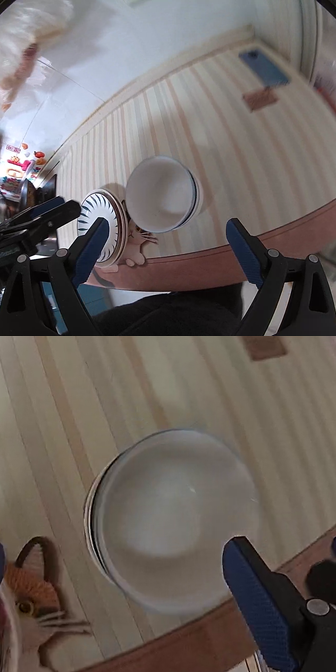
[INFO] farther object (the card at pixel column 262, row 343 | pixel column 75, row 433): card at pixel column 262, row 343
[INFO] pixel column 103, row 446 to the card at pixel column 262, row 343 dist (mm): 247
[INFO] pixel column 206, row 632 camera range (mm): 292
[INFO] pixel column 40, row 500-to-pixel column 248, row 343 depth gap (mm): 103
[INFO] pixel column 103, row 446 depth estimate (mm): 271
